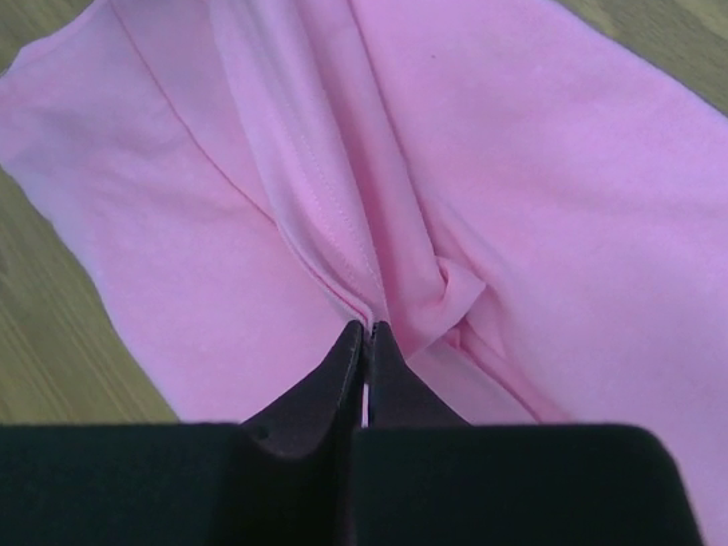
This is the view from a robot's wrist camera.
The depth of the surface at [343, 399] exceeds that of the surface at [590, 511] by 62mm.
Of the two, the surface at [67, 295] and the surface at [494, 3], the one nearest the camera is the surface at [494, 3].
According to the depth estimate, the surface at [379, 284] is 164mm from the camera.
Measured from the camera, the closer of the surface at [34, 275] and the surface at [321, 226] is the surface at [321, 226].
